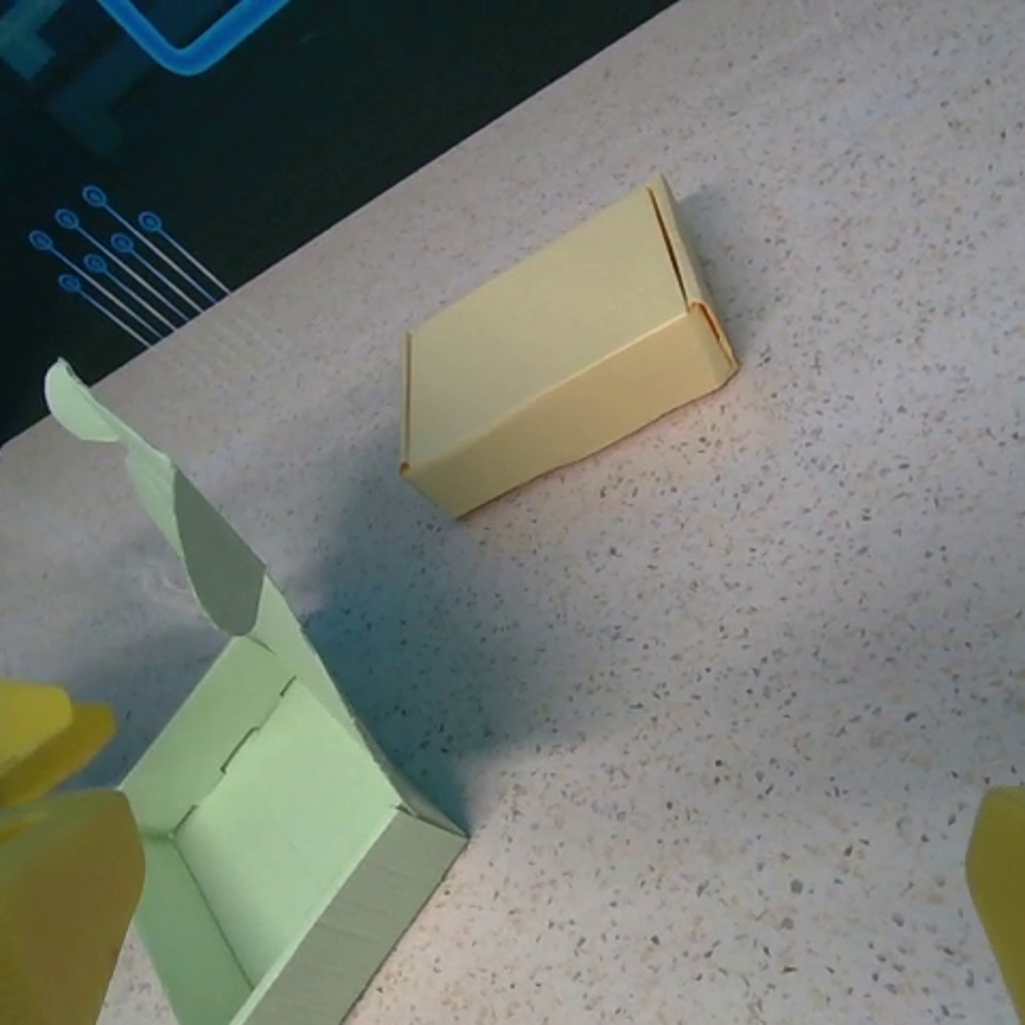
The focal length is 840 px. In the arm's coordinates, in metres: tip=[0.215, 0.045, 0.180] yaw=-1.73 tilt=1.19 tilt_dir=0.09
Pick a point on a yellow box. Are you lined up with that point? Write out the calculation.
Yellow box: pixel (558, 353)
Spot straight below the gripper: (918, 1011)
Error right in the picture ≈ -0.071 m
Error up in the picture ≈ 0.245 m
Picture right, in the arm's axes = (cos(yaw), sin(yaw)) = (cos(-1.73), sin(-1.73)) = (-0.159, -0.987)
Picture up, in the arm's axes = (-sin(yaw), cos(yaw)) = (0.987, -0.159)
Move = error right × picture right + error up × picture up = -0.071 × (-0.159, -0.987) + 0.245 × (0.987, -0.159) = (0.253, 0.031) m
Goal = tip + move = (0.215, 0.045) + (0.253, 0.031) = (0.468, 0.076) m
Length of the move = √(0.253² + 0.031²) = 0.255 m
Lined up (within 0.02 m)? 0.255 ≥ 0.02, so no
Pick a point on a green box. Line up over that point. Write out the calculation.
Green box: pixel (270, 823)
Spot straight below the gripper: (918, 1011)
Error right in the picture ≈ -0.253 m
Error up in the picture ≈ 0.091 m
Picture right, in the arm's axes = (cos(yaw), sin(yaw)) = (cos(-1.73), sin(-1.73)) = (-0.159, -0.987)
Picture up, in the arm's axes = (-sin(yaw), cos(yaw)) = (0.987, -0.159)
Move = error right × picture right + error up × picture up = -0.253 × (-0.159, -0.987) + 0.091 × (0.987, -0.159) = (0.130, 0.235) m
Goal = tip + move = (0.215, 0.045) + (0.130, 0.235) = (0.345, 0.280) m
Length of the move = √(0.130² + 0.235²) = 0.269 m
Lined up before the move (within 0.02 m)? 0.269 ≥ 0.02, so no
